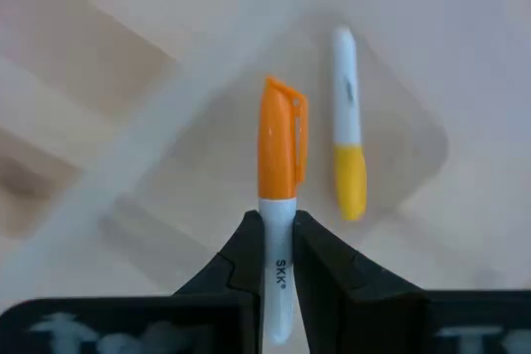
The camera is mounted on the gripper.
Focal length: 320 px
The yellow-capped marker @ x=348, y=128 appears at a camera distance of 150 millimetres.
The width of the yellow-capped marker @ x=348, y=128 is 13 millimetres.
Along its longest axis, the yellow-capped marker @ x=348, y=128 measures 91 millimetres.
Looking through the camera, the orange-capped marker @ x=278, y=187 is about 93 millimetres away.
